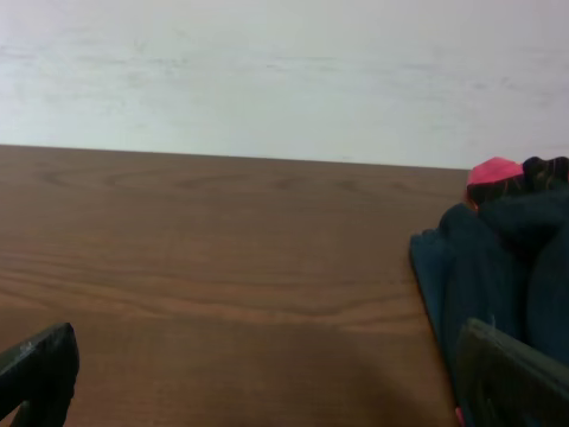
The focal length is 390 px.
Input: Is the spot at (170, 29) more in the foreground than the spot at (200, 271)? (yes/no)
Output: no
Input: What is the depth value of the spot at (238, 276)? Use inches.
Output: about 14.6 inches
Input: Which would the camera see as farther away: the spot at (549, 64) or the spot at (202, 259)?
Output: the spot at (549, 64)
Input: Depth estimate for the spot at (224, 265), please. Use inches.
Output: about 15.2 inches
Input: Range to the spot at (486, 285)? Use inches.
Output: about 13.3 inches
Input: Length of the straight line joining the spot at (170, 29) and the spot at (224, 265)? Use inches.
Output: about 13.9 inches
